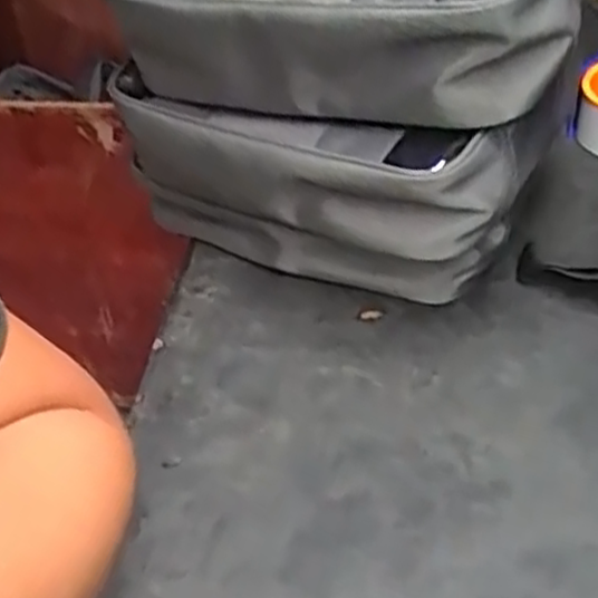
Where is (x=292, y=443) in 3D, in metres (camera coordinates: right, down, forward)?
(-0.003, 0.080, 0.456)

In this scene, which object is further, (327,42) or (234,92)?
(234,92)

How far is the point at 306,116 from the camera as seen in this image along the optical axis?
1.568 ft

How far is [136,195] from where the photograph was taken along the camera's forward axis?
1.198 meters

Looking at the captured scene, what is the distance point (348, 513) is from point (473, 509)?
64 mm

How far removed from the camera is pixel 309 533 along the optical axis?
0.409 meters

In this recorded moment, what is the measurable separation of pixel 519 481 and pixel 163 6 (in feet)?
1.075

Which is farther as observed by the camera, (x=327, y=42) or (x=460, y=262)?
(x=460, y=262)

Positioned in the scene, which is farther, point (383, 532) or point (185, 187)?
point (185, 187)

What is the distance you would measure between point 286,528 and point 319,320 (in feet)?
0.520

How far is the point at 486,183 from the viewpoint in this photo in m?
0.443

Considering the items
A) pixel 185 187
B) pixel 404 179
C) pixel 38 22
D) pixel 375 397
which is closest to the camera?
pixel 404 179

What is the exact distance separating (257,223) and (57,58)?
1362mm

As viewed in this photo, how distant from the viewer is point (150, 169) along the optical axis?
57.3cm

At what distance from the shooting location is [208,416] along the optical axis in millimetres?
476

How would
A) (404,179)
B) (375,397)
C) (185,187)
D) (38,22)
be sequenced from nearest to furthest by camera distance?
(404,179) → (375,397) → (185,187) → (38,22)

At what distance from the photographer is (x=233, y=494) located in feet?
1.413

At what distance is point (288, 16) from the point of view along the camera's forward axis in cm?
42.8

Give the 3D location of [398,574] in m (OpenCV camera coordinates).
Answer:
(0.048, 0.130, 0.388)

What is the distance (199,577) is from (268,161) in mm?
228

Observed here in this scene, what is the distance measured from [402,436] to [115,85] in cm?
29.7

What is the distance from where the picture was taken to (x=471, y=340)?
514 millimetres

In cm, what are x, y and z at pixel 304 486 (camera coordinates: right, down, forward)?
(0.3, 9.8, 43.1)
